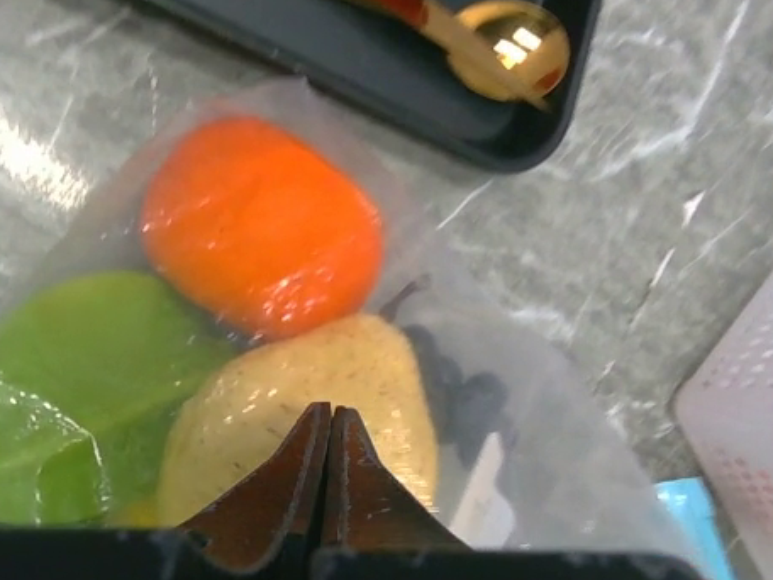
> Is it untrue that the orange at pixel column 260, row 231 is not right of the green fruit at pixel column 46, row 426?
Yes
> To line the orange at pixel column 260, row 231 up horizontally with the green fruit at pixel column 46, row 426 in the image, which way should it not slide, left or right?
Right
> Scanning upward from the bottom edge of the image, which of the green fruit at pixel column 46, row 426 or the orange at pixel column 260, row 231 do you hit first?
The green fruit
